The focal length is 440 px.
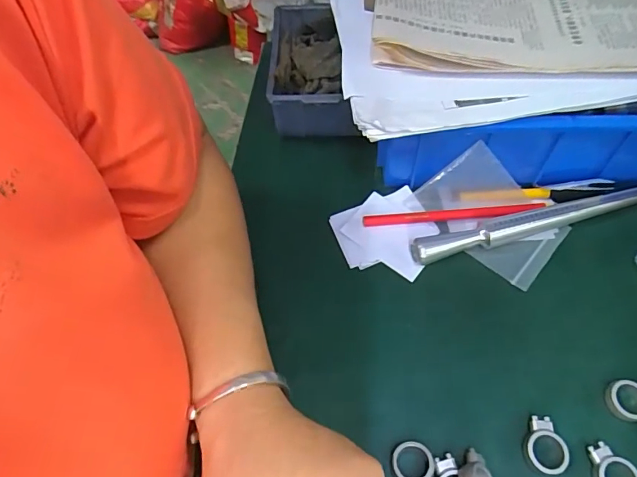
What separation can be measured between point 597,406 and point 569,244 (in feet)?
0.428

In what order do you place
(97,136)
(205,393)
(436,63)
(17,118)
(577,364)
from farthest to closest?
1. (436,63)
2. (577,364)
3. (205,393)
4. (97,136)
5. (17,118)

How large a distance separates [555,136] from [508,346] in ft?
0.535

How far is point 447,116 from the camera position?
31.6cm

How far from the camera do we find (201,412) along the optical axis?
0.680 feet

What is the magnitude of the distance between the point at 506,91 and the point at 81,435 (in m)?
0.327

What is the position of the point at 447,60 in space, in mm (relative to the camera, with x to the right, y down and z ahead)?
(99, -136, 327)

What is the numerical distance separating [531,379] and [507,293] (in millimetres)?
68

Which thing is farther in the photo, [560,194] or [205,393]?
[560,194]

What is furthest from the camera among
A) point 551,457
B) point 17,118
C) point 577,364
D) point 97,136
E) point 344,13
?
point 344,13

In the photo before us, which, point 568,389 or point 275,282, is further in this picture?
point 275,282

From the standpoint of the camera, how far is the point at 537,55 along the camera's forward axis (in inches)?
12.77

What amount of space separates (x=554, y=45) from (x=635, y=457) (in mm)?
300

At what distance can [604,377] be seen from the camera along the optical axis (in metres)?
0.293

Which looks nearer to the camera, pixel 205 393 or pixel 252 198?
pixel 205 393

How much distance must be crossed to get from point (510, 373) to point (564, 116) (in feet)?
0.626

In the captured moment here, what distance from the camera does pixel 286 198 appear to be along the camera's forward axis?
39.5 centimetres

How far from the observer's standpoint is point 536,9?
351 mm

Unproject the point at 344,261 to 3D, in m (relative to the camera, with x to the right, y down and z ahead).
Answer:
(0.022, 0.019, 0.358)

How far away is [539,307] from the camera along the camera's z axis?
0.325 meters

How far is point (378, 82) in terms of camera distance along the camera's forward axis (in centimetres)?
33.5

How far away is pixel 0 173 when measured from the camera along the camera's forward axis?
0.139 metres

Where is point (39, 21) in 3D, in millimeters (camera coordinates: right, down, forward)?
(-89, -69, 146)
